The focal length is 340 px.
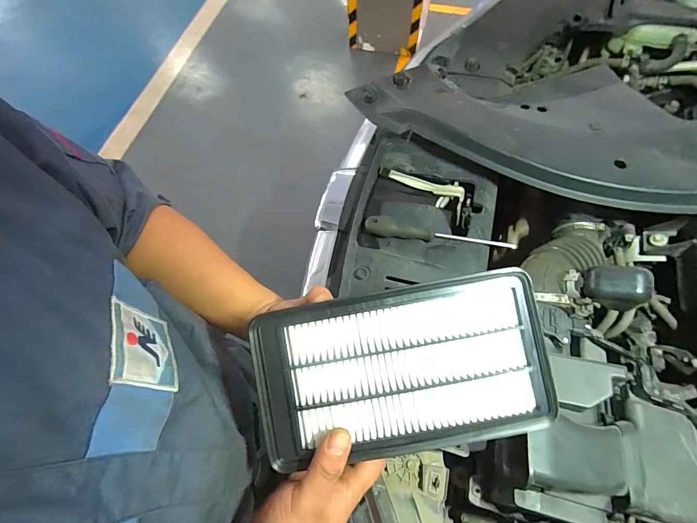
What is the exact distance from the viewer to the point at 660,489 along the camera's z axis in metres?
0.339

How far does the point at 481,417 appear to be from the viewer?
0.288 m

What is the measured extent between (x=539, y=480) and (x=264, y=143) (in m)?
1.827

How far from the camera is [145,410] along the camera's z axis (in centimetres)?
23.8

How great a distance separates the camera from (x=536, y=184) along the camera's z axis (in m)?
0.530

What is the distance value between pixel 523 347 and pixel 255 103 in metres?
2.049

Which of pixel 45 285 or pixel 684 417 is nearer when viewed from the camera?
pixel 45 285

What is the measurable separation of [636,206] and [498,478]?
42.1 centimetres

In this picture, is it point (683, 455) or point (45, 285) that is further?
point (683, 455)

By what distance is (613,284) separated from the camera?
1.421 feet

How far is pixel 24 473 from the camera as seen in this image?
0.560 ft

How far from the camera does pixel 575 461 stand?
352 millimetres

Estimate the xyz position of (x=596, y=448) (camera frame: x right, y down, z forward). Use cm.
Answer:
(26.2, 19.7, 36.1)

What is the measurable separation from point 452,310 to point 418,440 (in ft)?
0.366

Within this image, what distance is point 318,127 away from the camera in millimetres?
1909

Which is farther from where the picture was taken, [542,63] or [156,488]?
[542,63]

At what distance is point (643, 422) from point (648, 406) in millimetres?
23

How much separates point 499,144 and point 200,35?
244.7 cm

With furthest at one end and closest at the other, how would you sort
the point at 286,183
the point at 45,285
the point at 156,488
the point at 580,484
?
the point at 286,183
the point at 580,484
the point at 156,488
the point at 45,285

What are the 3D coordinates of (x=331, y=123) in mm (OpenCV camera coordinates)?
(-96, -763, 1893)

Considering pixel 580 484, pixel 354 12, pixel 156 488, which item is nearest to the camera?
pixel 156 488

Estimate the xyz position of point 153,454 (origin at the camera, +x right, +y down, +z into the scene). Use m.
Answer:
(-0.140, 0.138, 0.245)

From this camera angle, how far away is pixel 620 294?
42.8cm
